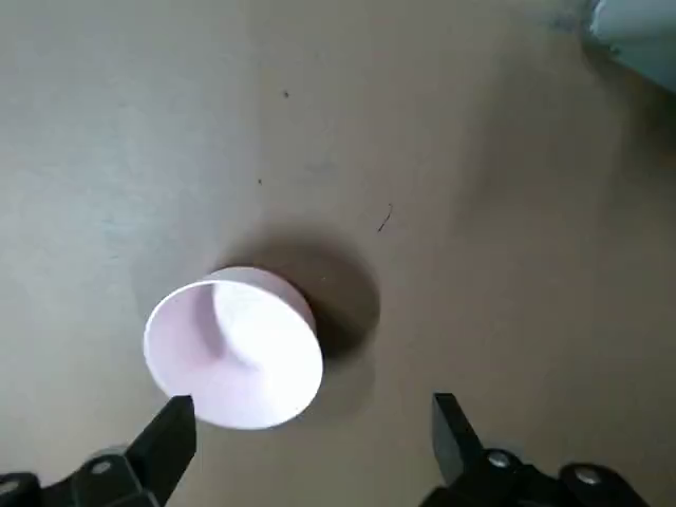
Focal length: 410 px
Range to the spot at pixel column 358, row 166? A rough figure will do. 26 cm
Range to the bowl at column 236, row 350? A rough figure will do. 32 cm
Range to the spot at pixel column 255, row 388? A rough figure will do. 31 cm
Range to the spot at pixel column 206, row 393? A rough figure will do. 30 cm
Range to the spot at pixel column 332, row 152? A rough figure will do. 25 cm
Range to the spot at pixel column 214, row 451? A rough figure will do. 37 cm
